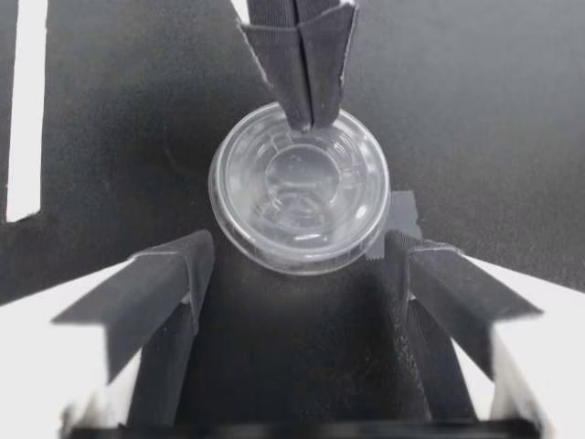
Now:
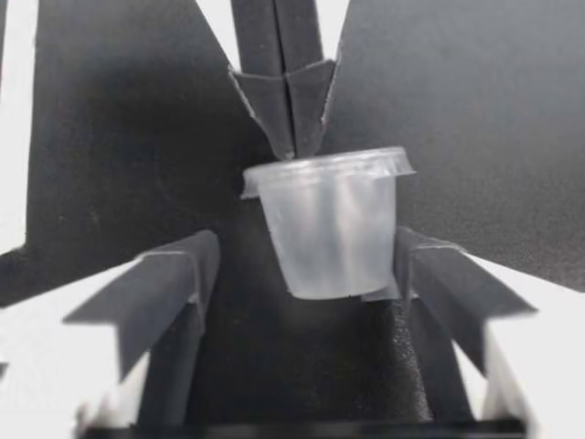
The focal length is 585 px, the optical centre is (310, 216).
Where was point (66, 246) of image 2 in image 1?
[79, 212]
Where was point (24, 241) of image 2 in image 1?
[39, 208]
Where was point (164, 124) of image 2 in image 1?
[171, 97]
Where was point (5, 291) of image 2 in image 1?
[21, 255]
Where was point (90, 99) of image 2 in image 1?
[100, 75]
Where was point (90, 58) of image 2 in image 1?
[99, 38]
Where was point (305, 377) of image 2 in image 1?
[313, 333]
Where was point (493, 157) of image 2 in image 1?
[490, 124]
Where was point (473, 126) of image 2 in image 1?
[471, 95]
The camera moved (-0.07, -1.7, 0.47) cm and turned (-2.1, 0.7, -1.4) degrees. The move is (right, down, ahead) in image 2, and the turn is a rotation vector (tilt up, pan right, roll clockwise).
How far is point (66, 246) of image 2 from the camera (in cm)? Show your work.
In image 1: (79, 212)
Lens distortion: small
With the camera's turn undone = (79, 212) rotated by (2.1, -0.7, 1.4) degrees = (71, 185)
Disparity in y = 185 − 246 = -61 px
Pixels from centre = 185 − 216 = -31 px
Depth = (focal length × move down − pixels from centre × move ahead) ÷ disparity = (585 × (-1.7) − (-31) × 0.47) ÷ (-61) = (-994.5 − (-14.57)) ÷ (-61) = -979.93 ÷ (-61) = 16.1 cm
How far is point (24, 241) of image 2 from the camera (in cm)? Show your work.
In image 1: (39, 208)
Lens distortion: small
With the camera's turn undone = (39, 208) rotated by (2.1, -0.7, 1.4) degrees = (30, 180)
Disparity in y = 180 − 241 = -61 px
Pixels from centre = 180 − 216 = -36 px
Depth = (focal length × move down − pixels from centre × move ahead) ÷ disparity = (585 × (-1.7) − (-36) × 0.47) ÷ (-61) = (-994.5 − (-16.92)) ÷ (-61) = -977.58 ÷ (-61) = 16.0 cm
